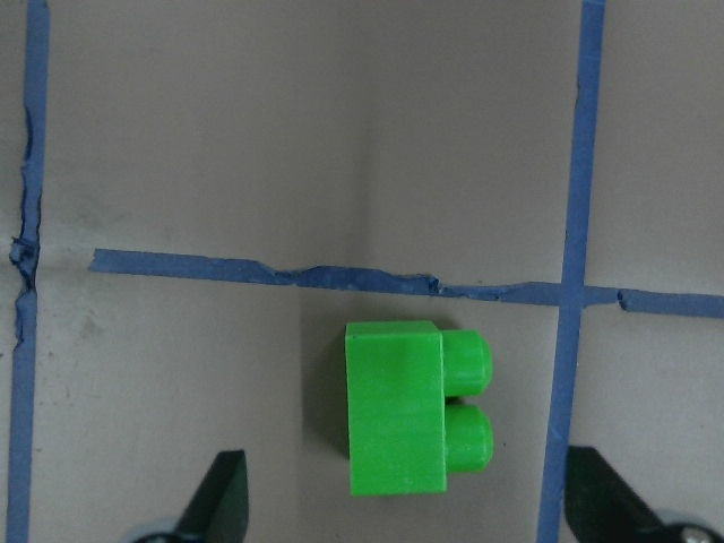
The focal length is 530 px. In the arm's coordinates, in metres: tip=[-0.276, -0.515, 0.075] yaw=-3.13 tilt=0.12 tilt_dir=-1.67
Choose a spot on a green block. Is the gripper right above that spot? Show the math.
Green block: at (407, 421)
Where the gripper would land: (394, 422)
Error right in the picture: about 0.005 m
Error up in the picture: about 0.000 m
Picture right, in the arm's axes = (cos(yaw), sin(yaw)) = (cos(-3.13), sin(-3.13)) = (-1.000, -0.012)
Picture up, in the arm's axes = (-sin(yaw), cos(yaw)) = (0.012, -1.000)
Move = error right * picture right + error up * picture up = 0.005 * (-1.000, -0.012) + 0.000 * (0.012, -1.000) = (-0.005, 0.000) m
New position = tip + move = (-0.276, -0.515) + (-0.005, 0.000) = (-0.281, -0.515) m
Distance to move = sqrt((-0.005)^2 + 0.000^2) = 0.005 m
Lined up (within 0.02 m)? 0.005 < 0.02, so yes
